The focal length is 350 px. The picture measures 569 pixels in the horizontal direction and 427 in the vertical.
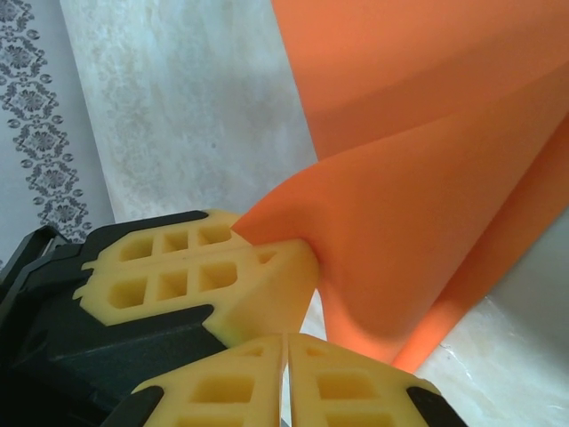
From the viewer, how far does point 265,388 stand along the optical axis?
6.3 cm

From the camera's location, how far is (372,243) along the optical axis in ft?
0.288

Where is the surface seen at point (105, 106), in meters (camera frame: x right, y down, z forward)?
(-0.211, -0.130, 0.407)

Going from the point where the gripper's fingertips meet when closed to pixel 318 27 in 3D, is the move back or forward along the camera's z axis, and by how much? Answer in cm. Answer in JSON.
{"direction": "forward", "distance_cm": 1.9}

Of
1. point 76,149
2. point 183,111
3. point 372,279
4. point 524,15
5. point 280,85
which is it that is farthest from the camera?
point 76,149

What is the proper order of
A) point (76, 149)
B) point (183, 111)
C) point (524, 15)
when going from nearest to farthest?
point (524, 15)
point (183, 111)
point (76, 149)

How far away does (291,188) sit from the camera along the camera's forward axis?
89 mm

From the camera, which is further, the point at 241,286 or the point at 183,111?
the point at 183,111

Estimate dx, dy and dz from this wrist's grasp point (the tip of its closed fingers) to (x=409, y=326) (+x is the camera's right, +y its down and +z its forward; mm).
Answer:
(34, -5, 4)

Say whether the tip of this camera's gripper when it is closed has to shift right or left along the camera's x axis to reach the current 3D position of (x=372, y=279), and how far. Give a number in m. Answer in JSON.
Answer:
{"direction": "right", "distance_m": 0.023}

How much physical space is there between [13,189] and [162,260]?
21.54 inches

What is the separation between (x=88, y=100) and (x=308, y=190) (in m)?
0.509

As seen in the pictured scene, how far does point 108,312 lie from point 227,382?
0.113 feet

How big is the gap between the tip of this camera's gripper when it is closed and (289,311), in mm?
10

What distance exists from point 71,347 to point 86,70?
47.5 centimetres

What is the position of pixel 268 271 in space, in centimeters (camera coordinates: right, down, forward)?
(-0.4, 1.4, 9.1)

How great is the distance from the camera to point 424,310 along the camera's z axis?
0.094 m

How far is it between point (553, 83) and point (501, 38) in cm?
1.5

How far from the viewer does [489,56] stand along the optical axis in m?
0.074

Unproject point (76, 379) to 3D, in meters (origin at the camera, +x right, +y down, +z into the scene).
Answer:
(-0.048, 0.037, 0.080)

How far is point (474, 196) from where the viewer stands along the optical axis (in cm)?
7.4

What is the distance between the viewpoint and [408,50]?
8.9 cm

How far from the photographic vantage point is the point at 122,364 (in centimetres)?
7.8

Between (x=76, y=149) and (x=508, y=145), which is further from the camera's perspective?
(x=76, y=149)

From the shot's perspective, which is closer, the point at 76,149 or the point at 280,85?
the point at 280,85

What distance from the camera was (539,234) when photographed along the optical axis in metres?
0.077

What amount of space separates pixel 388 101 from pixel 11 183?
58.9 cm
